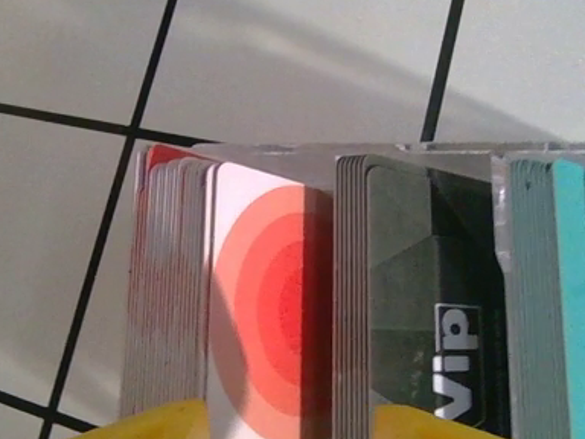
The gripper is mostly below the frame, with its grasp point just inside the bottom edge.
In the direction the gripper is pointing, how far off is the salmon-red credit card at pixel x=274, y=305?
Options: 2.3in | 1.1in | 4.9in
1.1in
